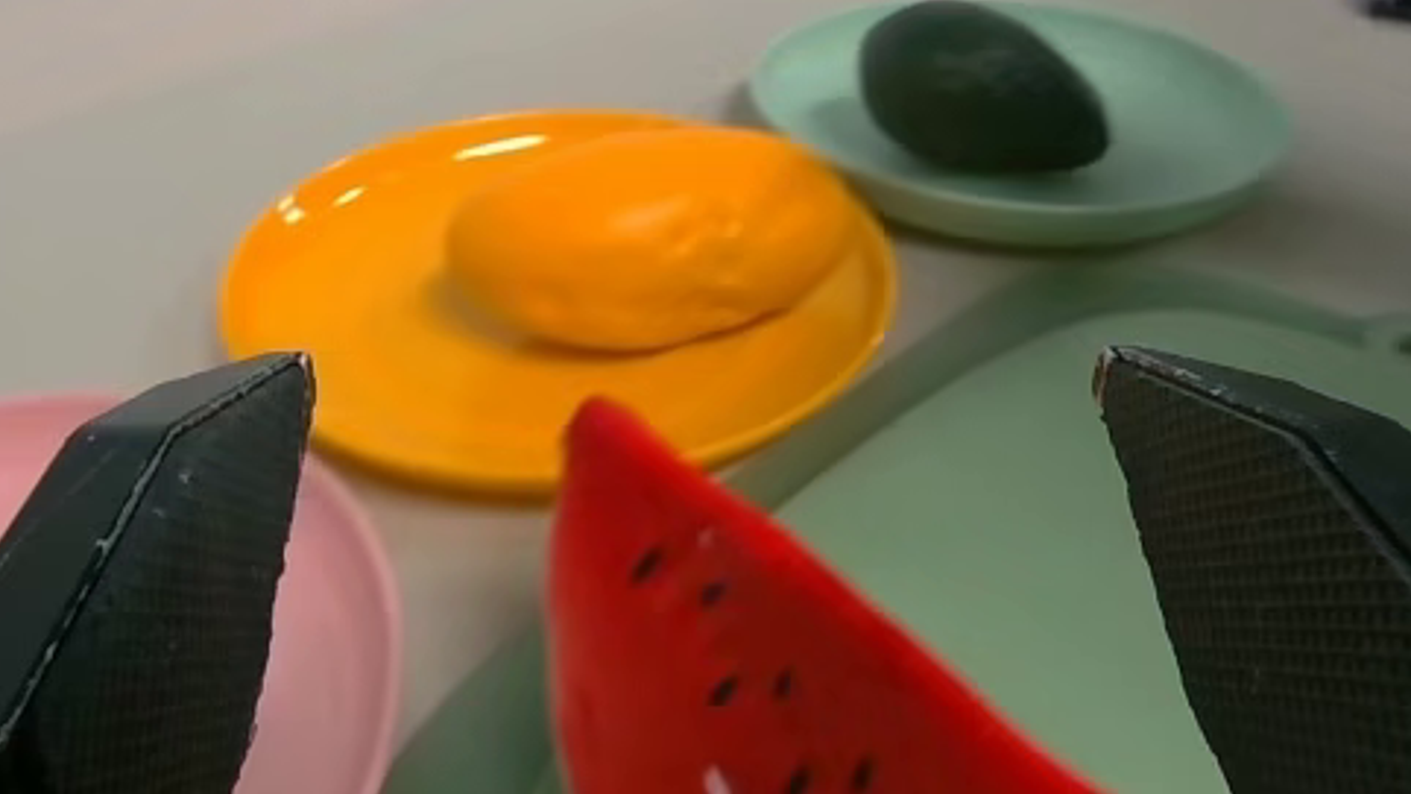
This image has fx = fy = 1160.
Seen from the camera, the mint green plate lies at a depth of 42.3 centimetres.
Edge to edge, the dark green avocado spans 7.8 centimetres.
The range from the camera to the dark green avocado is 38.0 centimetres.
